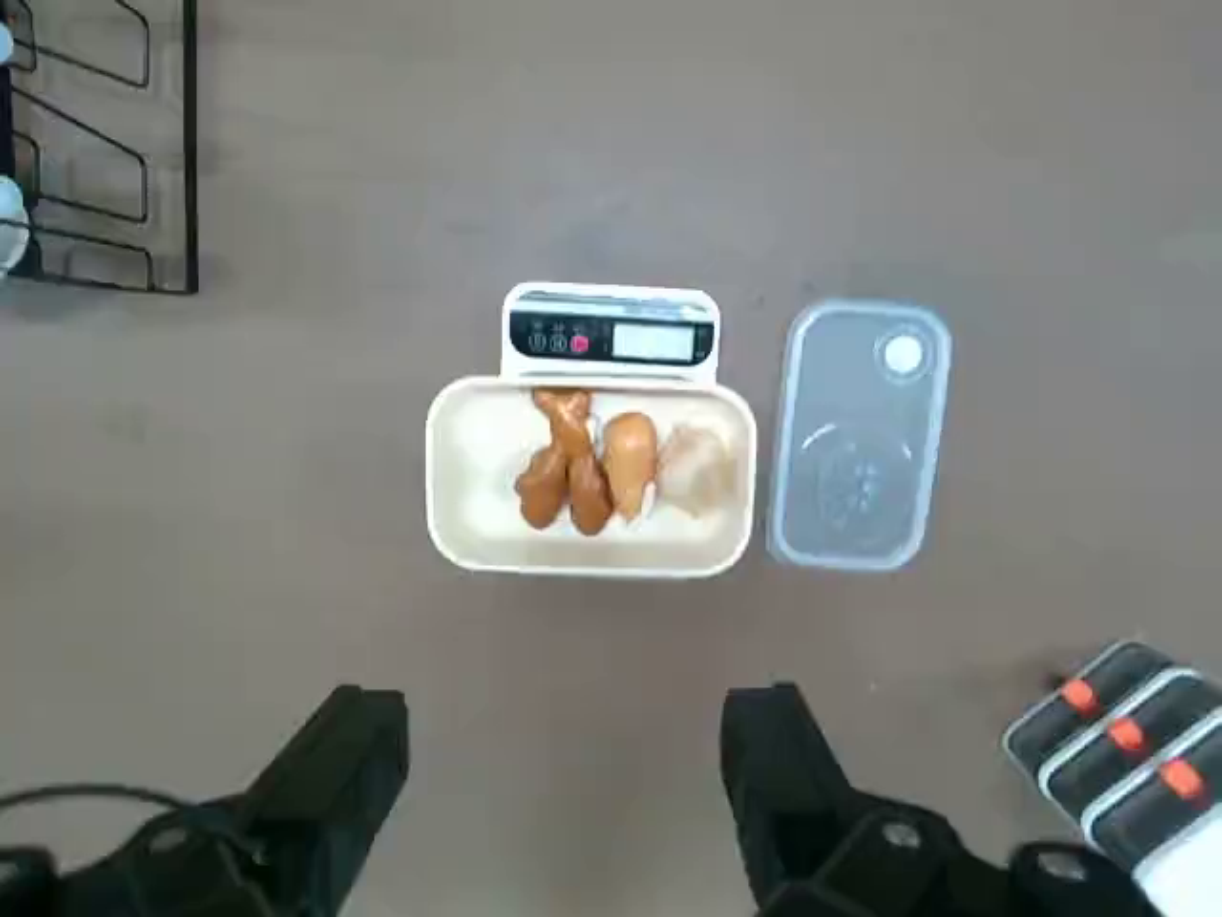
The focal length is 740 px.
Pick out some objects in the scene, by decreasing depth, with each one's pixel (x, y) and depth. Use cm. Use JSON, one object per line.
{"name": "clear plastic lid", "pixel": [863, 394], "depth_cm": 52.6}
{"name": "white plastic tray", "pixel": [480, 430], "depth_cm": 50.3}
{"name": "black wire rack", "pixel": [98, 98], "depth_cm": 49.9}

